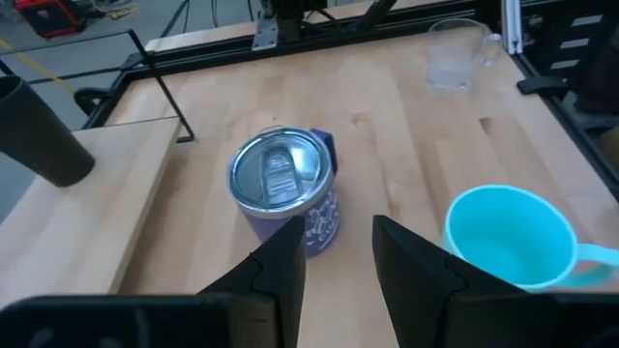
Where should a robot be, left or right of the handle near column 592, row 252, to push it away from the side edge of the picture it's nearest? Right
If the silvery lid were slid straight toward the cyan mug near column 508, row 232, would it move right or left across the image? Right
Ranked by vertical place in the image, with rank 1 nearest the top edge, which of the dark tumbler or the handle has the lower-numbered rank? The dark tumbler
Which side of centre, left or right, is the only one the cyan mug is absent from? Left
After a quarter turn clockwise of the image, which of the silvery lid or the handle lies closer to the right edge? The silvery lid
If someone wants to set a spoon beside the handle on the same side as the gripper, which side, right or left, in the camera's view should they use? Left
